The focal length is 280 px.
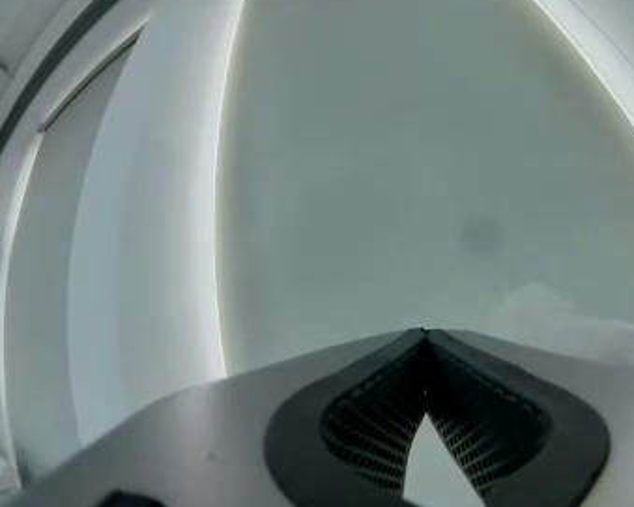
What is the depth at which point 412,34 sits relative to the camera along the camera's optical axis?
0.43 metres

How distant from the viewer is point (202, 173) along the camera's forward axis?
0.57 meters

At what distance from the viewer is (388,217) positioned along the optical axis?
0.39m

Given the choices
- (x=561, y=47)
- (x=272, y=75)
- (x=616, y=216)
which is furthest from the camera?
(x=272, y=75)

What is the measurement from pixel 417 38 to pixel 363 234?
1.319 feet

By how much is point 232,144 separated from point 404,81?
37.2 cm

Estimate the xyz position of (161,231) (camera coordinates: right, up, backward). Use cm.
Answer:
(-25.9, 2.9, -48.1)

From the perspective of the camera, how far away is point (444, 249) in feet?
1.13

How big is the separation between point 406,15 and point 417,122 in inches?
11.78

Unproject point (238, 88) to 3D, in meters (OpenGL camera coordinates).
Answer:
(-0.208, 0.374, -0.626)

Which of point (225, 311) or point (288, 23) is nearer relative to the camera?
point (225, 311)

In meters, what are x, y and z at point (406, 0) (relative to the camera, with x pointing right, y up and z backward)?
(0.158, 0.562, -0.457)

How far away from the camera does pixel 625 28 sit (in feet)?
0.50

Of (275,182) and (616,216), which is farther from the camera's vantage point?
(275,182)

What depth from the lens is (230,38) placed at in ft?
2.31

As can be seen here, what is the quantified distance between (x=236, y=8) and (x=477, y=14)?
2.533 ft

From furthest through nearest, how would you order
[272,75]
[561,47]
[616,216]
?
[272,75], [561,47], [616,216]

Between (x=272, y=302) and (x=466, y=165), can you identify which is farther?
(x=272, y=302)

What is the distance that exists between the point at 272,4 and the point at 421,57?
0.58 metres

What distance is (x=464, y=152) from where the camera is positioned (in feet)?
1.14

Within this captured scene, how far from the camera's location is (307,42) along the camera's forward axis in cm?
56.0

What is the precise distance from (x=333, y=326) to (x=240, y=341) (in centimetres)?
17.6

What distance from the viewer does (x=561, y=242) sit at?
0.874ft
